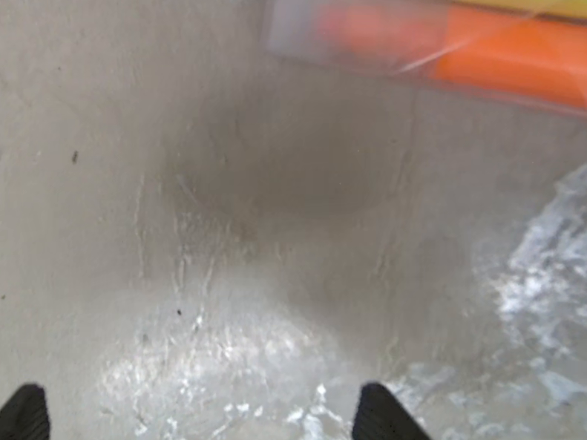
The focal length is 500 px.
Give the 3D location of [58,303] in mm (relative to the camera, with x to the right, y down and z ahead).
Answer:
(-72, 24, 148)

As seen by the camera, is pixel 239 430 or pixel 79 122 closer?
pixel 79 122

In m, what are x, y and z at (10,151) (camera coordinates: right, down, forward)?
(-0.084, -0.018, 0.136)

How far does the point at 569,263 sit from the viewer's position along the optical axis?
132 millimetres

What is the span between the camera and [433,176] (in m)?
0.129

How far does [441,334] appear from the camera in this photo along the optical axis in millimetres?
139

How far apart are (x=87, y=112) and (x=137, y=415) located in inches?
3.38

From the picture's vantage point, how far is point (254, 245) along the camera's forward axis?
13.7 centimetres

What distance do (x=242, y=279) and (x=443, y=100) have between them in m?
0.066

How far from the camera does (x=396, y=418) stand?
93mm

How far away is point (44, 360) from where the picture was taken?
0.503ft

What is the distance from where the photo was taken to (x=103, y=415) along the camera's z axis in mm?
156

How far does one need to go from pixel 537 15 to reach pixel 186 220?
9.2 cm

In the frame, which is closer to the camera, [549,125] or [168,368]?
[549,125]

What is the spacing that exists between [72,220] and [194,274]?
0.039 meters

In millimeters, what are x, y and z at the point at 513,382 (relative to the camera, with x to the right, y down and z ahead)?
(51, 35, 141)

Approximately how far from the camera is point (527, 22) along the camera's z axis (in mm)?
105

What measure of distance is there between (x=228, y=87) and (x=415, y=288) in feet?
0.218

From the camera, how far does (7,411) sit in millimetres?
83

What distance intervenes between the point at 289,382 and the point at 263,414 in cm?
1.2
